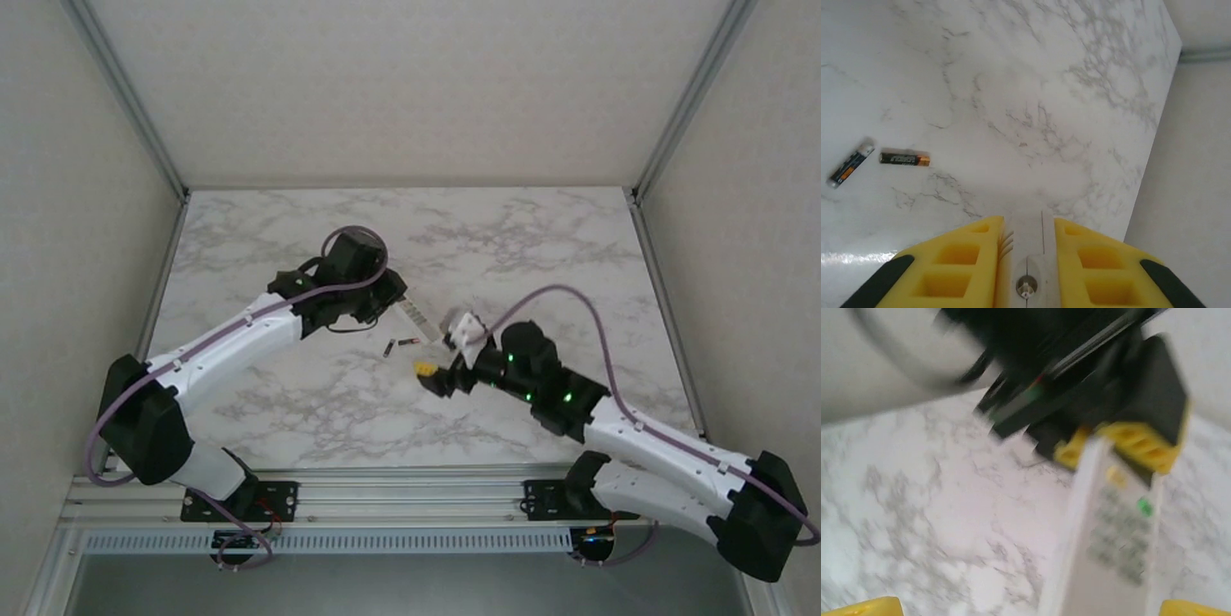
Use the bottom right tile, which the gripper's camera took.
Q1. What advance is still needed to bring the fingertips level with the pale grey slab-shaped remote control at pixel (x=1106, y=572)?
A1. 3.0cm

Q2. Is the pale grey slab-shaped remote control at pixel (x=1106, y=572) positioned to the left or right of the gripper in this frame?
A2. right

